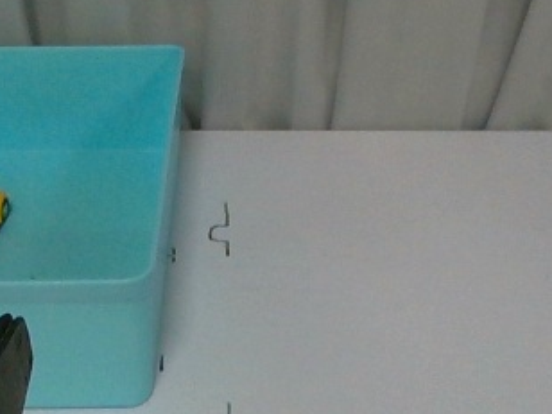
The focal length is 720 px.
Please report the distance between the lens and the spot at (70,192). Report lengths in millimetres. Roughly is fine.
=> The spot at (70,192) sits 577 mm from the camera.
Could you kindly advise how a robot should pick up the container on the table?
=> It would be best to grip it firmly by the rim and lift it slowly while keeping it level, so that nothing inside tips out.
Does the turquoise plastic bin located at (85,330) lie farther from the camera than the spot at (398,126)? (yes/no)
=> no
Checking: how far is the spot at (255,69) from my camera right now? Report lengths in millimetres. Roughly is fine.
=> Along the camera's viewing axis, the spot at (255,69) is 621 mm out.
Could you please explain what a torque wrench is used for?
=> A torque wrench is used to tighten a bolt or nut to a specific torque, which helps avoid making it too loose or too tight.
Between the spot at (362,400) and the spot at (330,15), what's closest to the camera?
=> Out of the spot at (362,400) and the spot at (330,15), closest to the camera is the spot at (362,400).
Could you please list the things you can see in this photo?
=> I can see a turquoise bin with a small yellow and black item partly in view, a pale tabletop with dark markings, a grey curtain, and a dark gripper finger at the left edge.
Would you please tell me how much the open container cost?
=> I'm sorry, but its price can't be told from a photo.
